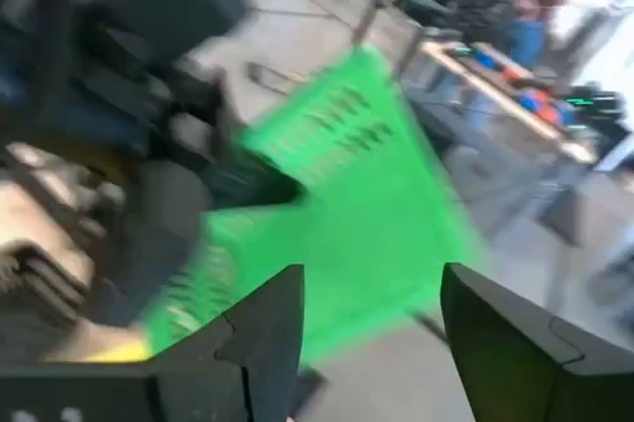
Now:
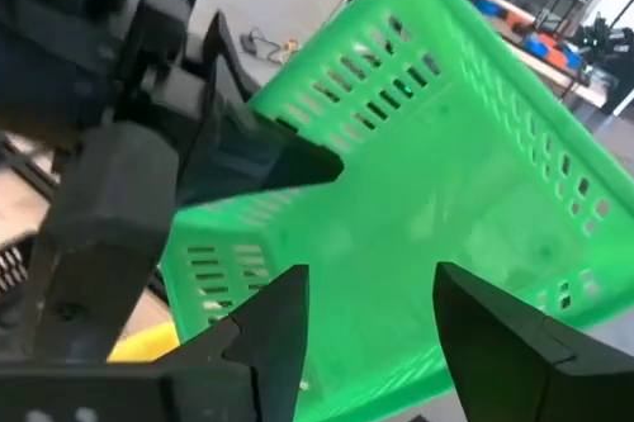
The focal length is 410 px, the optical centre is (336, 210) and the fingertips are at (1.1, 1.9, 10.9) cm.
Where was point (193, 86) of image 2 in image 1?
[203, 130]
